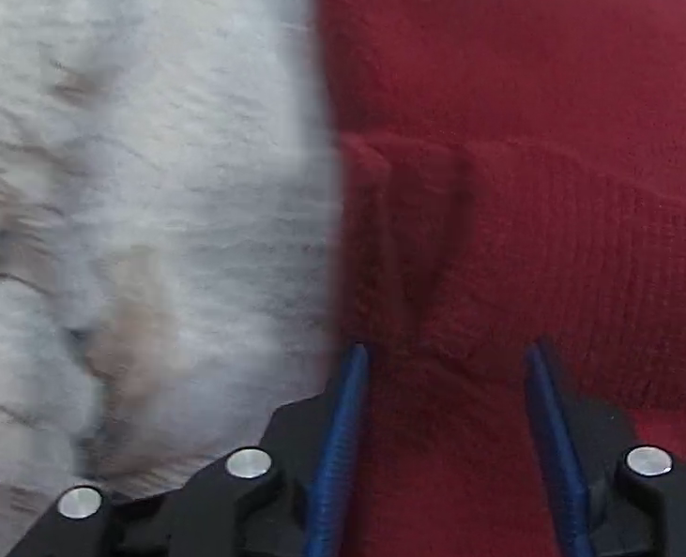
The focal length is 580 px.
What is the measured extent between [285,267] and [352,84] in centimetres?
5.1

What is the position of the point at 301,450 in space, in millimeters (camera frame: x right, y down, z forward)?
(-7, 26, 85)

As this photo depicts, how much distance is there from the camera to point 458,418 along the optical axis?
0.128 m

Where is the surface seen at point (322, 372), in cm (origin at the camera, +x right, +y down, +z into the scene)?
(-0.5, 2.3, 14.3)

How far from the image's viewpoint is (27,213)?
0.403 ft

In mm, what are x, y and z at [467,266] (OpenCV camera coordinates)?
(27, -2, 125)

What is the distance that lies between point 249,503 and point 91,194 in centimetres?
8.7

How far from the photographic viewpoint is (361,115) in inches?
5.79

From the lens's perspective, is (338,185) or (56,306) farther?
(338,185)

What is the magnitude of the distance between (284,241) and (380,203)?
0.031m

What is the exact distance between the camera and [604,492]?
67 millimetres

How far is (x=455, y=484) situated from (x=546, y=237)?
0.061 metres

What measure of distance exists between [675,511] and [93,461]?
0.116 meters

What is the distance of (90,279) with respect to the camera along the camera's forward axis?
0.417 feet

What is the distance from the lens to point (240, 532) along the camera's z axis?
69mm

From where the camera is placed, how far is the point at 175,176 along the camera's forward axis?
0.449 ft

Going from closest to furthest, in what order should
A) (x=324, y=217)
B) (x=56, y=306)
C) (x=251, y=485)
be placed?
(x=251, y=485), (x=56, y=306), (x=324, y=217)

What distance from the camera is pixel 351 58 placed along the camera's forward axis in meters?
0.147

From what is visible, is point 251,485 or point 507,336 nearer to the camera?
point 251,485

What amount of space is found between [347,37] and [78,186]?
8.1 centimetres

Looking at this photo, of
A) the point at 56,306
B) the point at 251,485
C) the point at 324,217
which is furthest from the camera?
the point at 324,217

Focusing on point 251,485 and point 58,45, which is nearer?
point 251,485

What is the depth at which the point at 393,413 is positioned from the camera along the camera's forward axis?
0.411 ft
